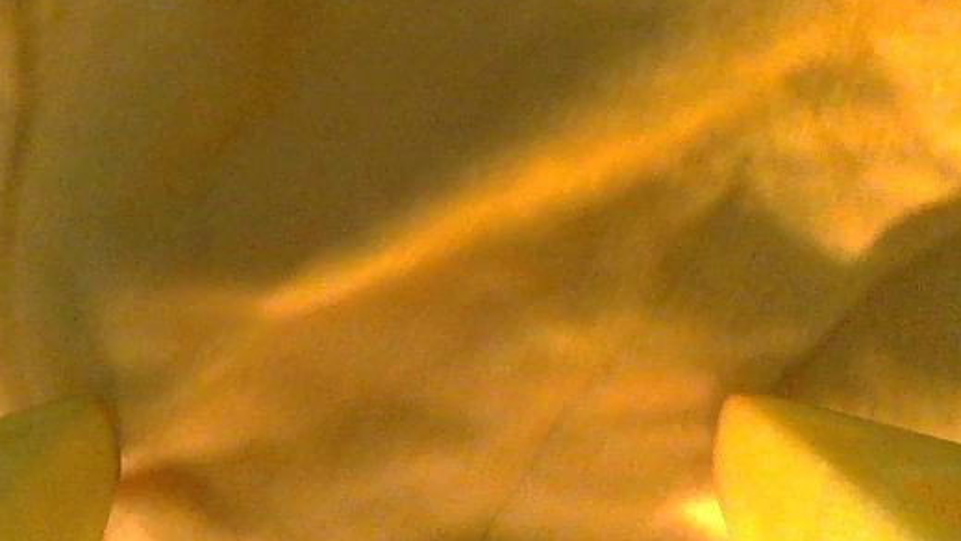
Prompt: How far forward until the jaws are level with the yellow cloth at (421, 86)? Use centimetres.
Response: 1.8

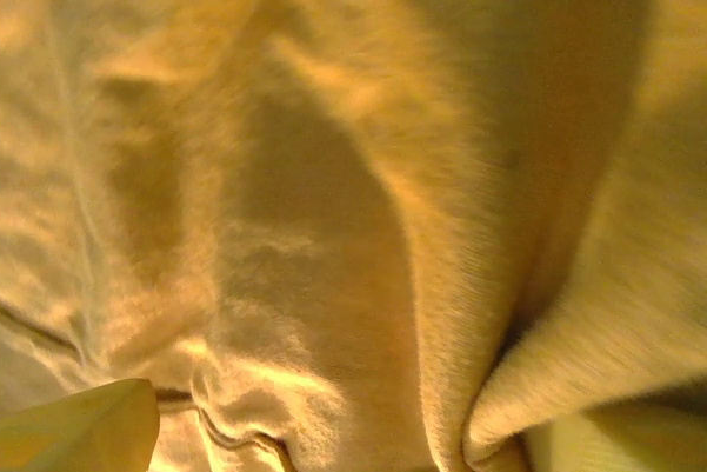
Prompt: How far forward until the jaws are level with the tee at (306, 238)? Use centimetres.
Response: 1.6

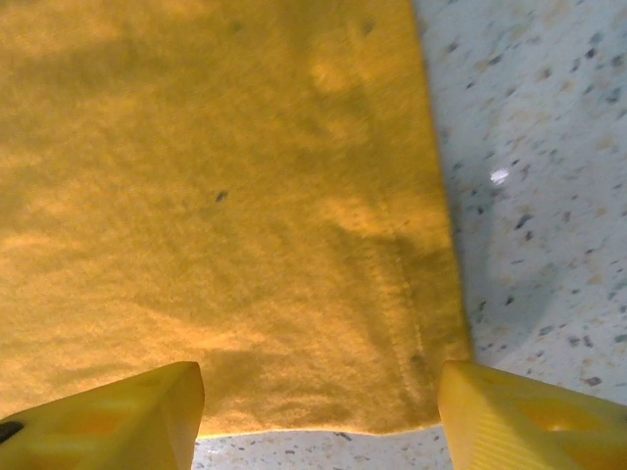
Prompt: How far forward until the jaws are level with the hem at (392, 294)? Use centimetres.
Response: 1.5

